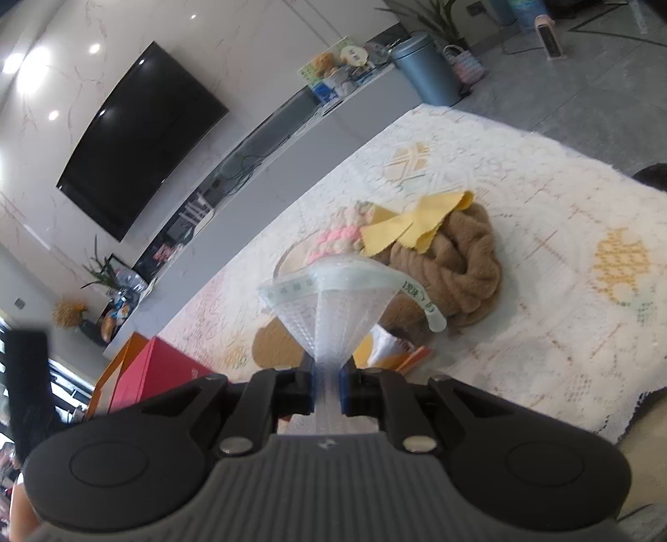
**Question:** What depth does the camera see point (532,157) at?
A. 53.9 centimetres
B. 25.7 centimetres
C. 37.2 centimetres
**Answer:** B

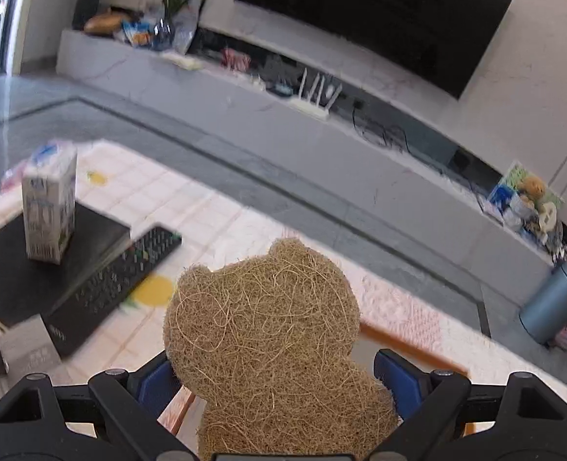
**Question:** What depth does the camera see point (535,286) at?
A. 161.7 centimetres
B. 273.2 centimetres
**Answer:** A

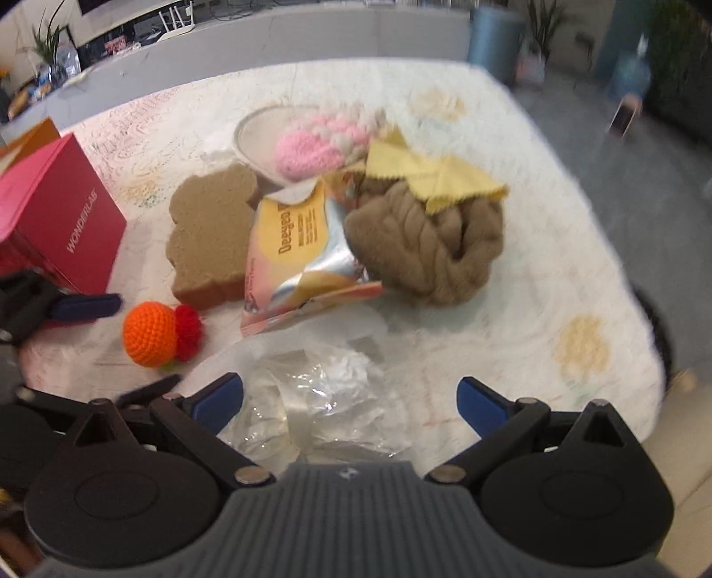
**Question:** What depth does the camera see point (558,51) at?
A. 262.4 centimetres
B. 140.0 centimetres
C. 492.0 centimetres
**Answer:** B

